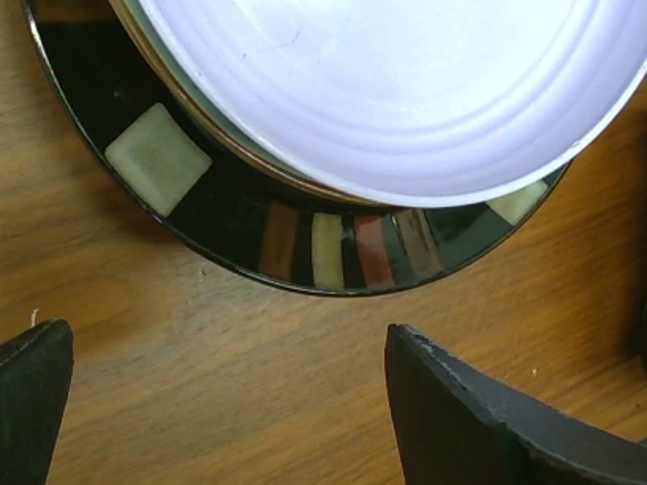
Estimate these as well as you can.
<question>What distance separates the spot at pixel (269,146) from the camera?
(A) 48 centimeters (B) 87 centimeters (C) 27 centimeters (D) 15 centimeters</question>
<answer>(D)</answer>
<question>If I drew a straight line from the spot at pixel (355,370) to the spot at pixel (60,138), how long would it be?
(A) 29 centimeters (B) 15 centimeters (C) 56 centimeters (D) 108 centimeters</question>
<answer>(B)</answer>
<question>Compute the depth of the spot at pixel (179,221) in camera coordinates.
(A) 18 centimeters (B) 39 centimeters</question>
<answer>(A)</answer>
<question>What's the length of the vector from the spot at pixel (516,405) to the spot at pixel (179,221)?
(A) 77 centimeters (B) 40 centimeters (C) 21 centimeters (D) 11 centimeters</question>
<answer>(D)</answer>
<question>Straight-line distance, the spot at pixel (32,250) to the spot at pixel (176,112)?
(A) 7 centimeters (B) 13 centimeters (C) 4 centimeters</question>
<answer>(A)</answer>
<question>The spot at pixel (516,405) — depth?
(A) 10 centimeters (B) 15 centimeters (C) 37 centimeters (D) 24 centimeters</question>
<answer>(A)</answer>
<question>What depth does the camera see the spot at pixel (176,112) at?
(A) 18 centimeters (B) 58 centimeters (C) 33 centimeters</question>
<answer>(A)</answer>
